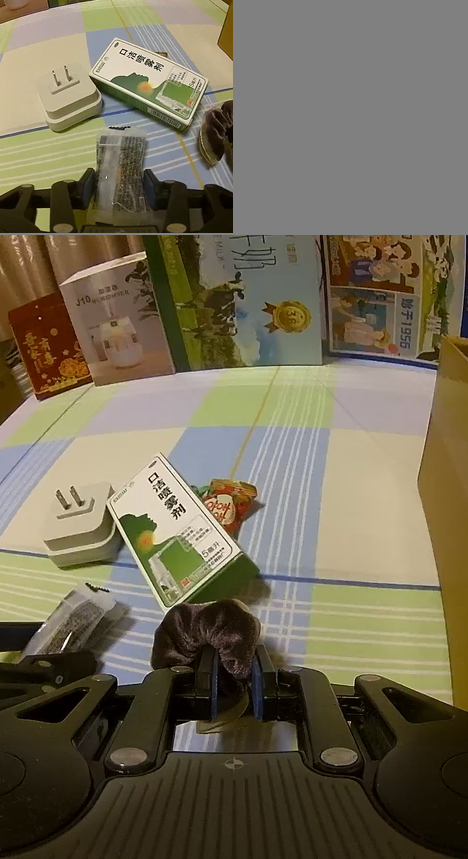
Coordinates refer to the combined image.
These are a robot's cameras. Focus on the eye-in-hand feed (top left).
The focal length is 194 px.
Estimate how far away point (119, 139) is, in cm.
15.5
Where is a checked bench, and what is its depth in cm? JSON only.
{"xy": [21, 47], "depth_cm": 27.2}
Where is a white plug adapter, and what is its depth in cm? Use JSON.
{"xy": [69, 96], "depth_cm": 17.9}
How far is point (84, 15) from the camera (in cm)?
32.8
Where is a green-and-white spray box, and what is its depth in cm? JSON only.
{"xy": [148, 83], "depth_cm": 18.2}
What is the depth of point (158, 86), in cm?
18.0
